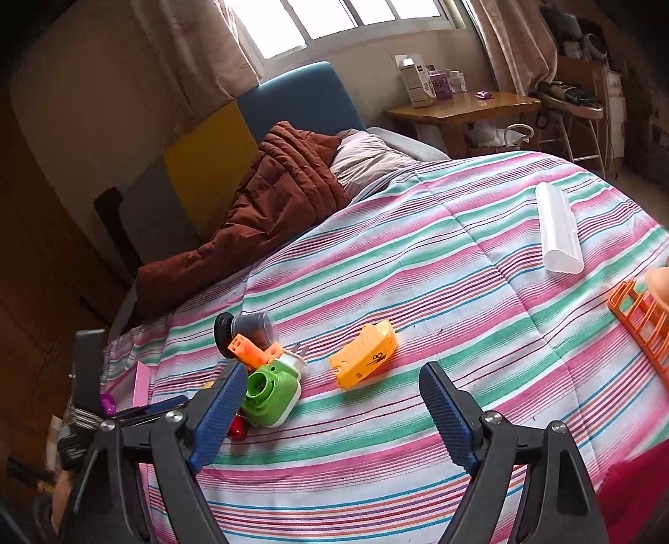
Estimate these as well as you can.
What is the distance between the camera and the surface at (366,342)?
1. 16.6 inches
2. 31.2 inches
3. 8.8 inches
3

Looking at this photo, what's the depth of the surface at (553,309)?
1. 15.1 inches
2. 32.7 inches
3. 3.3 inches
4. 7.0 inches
4

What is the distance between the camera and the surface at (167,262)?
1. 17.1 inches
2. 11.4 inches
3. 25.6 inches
1

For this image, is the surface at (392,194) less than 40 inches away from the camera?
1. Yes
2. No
1

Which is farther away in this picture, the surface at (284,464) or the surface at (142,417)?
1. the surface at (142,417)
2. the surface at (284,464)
2

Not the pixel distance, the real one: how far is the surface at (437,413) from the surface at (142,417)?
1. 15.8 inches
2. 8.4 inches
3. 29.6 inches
2

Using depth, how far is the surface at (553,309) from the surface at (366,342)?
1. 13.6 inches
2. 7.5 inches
2

